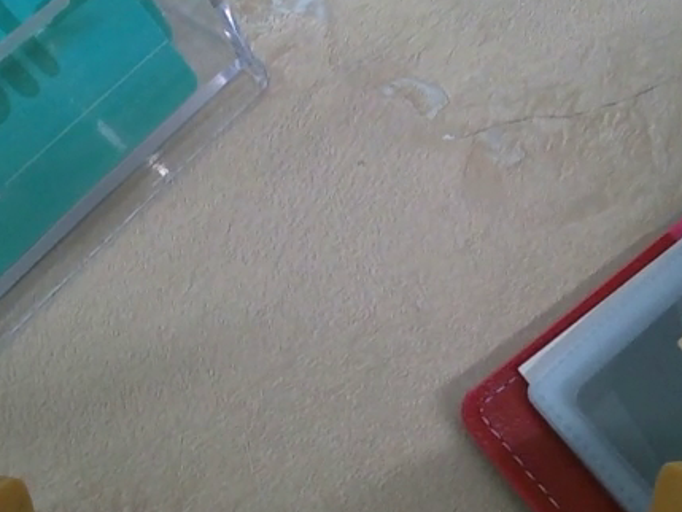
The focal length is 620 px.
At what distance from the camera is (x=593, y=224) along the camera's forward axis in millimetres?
131

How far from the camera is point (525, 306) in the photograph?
12.5 cm

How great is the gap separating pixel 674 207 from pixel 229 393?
3.95 inches

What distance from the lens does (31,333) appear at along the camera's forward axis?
0.416 ft

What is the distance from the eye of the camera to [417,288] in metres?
0.13

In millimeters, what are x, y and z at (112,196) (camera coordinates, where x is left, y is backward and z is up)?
(50, -136, 13)

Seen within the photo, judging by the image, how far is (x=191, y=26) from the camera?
142 mm

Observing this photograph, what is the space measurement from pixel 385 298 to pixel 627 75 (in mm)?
79

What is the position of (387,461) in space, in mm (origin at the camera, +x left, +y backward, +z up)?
(-9, -115, -38)

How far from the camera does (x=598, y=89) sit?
0.472 ft

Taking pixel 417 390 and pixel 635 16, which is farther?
pixel 635 16

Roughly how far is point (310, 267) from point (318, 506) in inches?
1.85

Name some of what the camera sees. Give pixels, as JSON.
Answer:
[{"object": "clear plastic stand", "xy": [2, 132]}]

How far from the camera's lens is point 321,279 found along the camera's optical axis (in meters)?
0.13

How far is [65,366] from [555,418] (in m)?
0.10

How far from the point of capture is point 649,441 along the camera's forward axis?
107 millimetres
